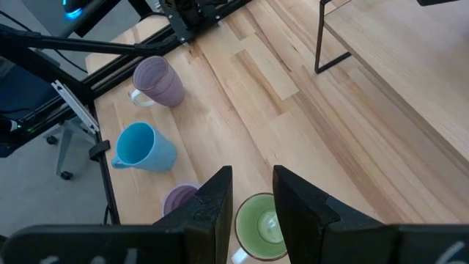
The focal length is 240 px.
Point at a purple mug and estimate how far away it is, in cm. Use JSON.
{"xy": [157, 80], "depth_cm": 51.9}
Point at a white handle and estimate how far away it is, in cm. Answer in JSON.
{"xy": [150, 103], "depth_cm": 56.2}
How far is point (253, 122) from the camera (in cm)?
50.2
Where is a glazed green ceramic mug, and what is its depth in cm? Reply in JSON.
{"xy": [258, 231], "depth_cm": 40.8}
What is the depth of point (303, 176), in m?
0.434
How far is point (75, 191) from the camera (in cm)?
162.3
